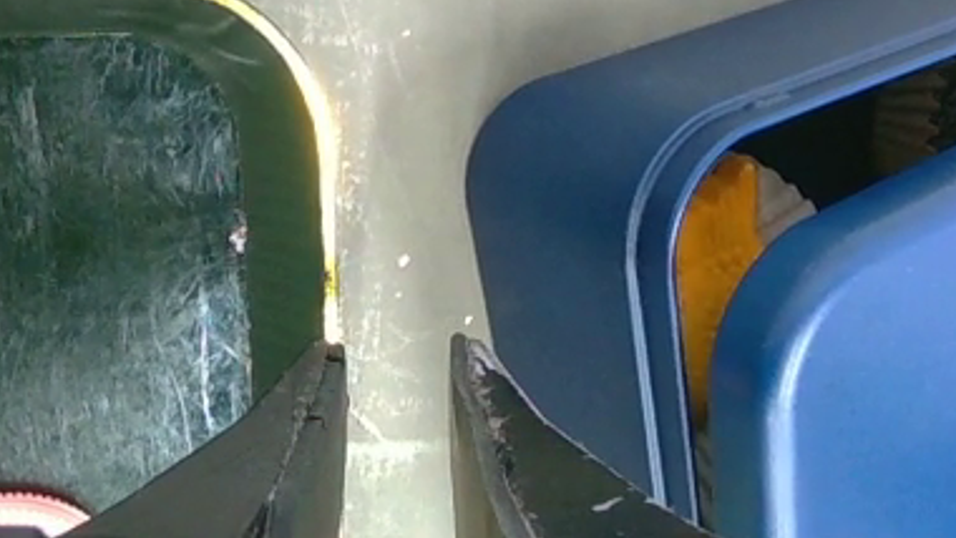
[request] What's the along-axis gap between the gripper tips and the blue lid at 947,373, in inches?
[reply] 0.3 inches
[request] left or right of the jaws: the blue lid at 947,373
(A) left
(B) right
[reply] (B)
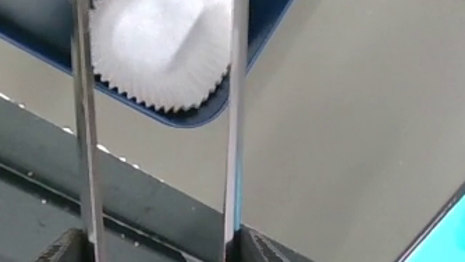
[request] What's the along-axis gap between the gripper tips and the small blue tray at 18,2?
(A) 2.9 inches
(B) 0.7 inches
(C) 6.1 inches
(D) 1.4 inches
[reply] (C)
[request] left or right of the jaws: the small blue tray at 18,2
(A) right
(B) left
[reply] (B)
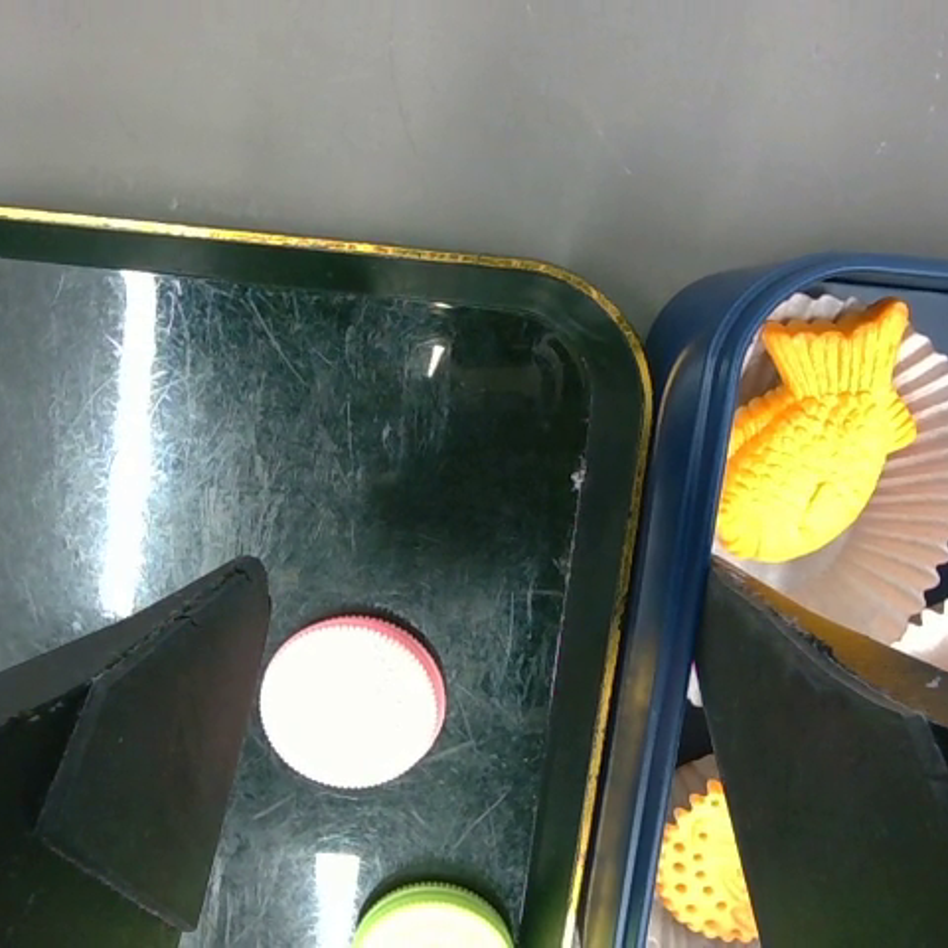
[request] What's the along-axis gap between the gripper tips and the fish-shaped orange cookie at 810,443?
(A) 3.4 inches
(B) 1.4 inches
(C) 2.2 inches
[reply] (B)
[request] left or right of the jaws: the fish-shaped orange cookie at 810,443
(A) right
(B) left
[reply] (A)
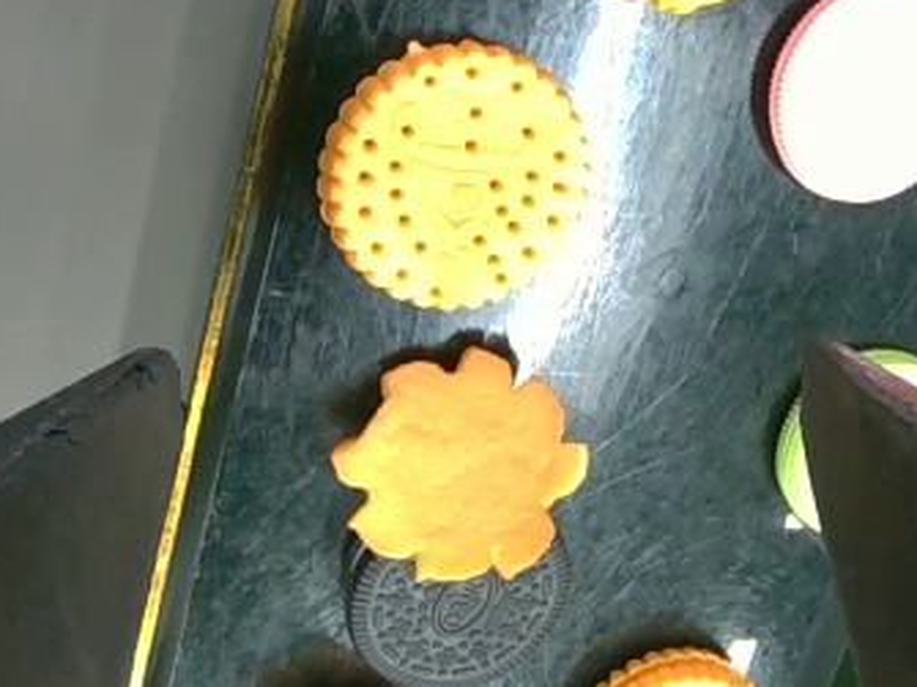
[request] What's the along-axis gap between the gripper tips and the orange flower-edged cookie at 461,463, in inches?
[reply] 0.5 inches
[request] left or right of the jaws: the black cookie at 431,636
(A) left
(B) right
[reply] (A)
